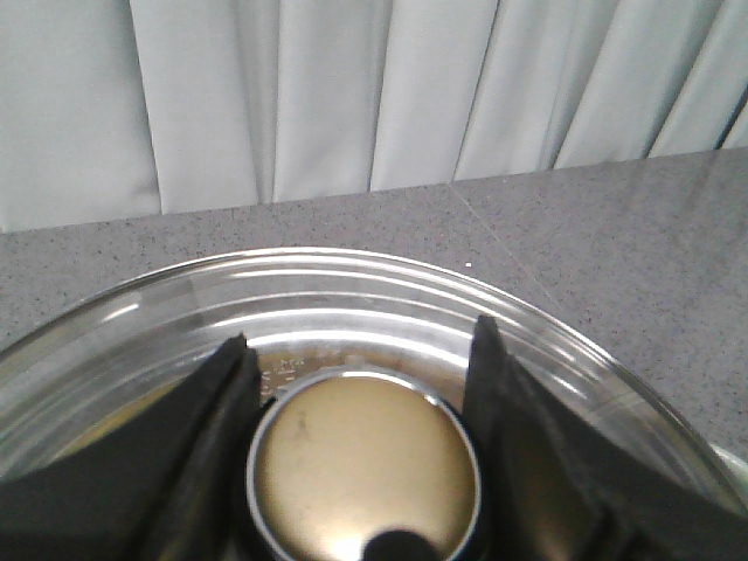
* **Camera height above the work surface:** 0.288 m
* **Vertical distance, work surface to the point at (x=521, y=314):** 0.162 m
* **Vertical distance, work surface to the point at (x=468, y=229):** 0.000 m
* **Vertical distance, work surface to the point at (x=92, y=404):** 0.138 m
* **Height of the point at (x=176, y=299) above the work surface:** 0.155 m
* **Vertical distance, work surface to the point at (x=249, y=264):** 0.160 m
